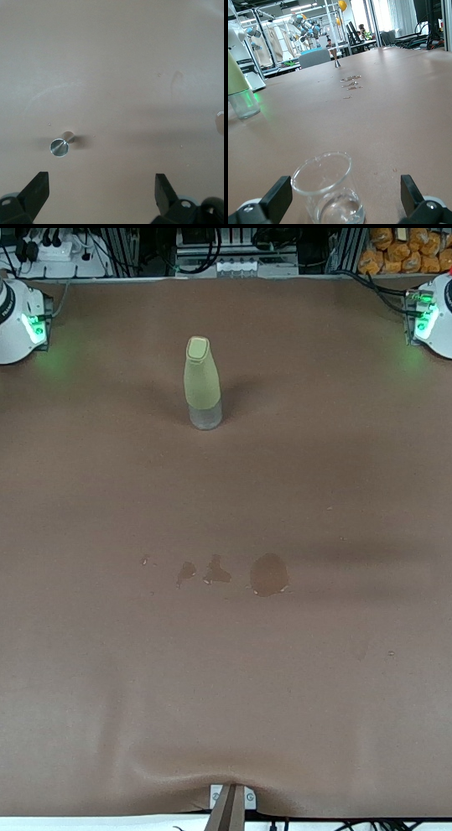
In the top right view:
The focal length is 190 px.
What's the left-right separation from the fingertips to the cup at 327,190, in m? Left 0.023 m.
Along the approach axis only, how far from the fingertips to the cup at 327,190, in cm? ~3.0 cm.
